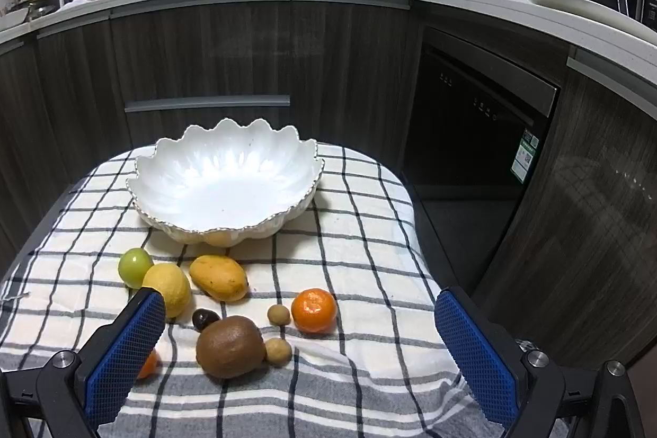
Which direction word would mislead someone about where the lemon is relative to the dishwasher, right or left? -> right
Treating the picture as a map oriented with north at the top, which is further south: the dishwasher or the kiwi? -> the kiwi
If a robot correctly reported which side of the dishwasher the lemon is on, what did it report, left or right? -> left
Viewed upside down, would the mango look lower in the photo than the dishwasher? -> no
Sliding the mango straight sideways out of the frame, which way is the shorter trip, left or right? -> left
